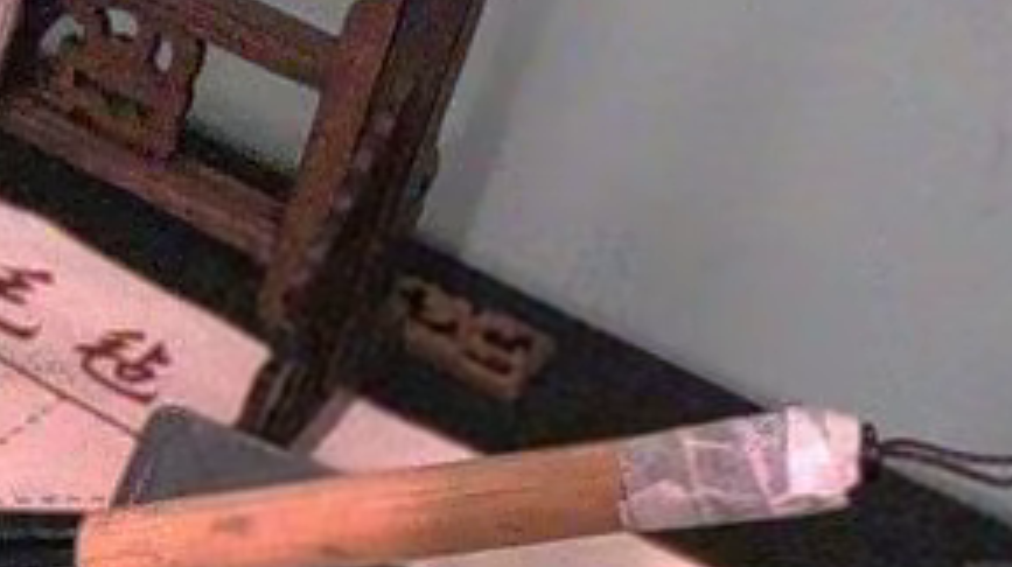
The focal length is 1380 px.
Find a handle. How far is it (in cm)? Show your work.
Pixel: (768, 467)
Endpoints: (79, 557), (860, 453)
Span in pixels = sqrt((860 - 79)^2 + (557 - 453)^2) = 788 px
Real span: about 11.5 cm
Distance from the camera = focal length * real span / span in pixels = 1380 * 11.5 / 788 = 20.1 cm
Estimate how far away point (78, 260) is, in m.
0.380
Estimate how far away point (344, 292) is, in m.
0.323
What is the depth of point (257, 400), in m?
0.302
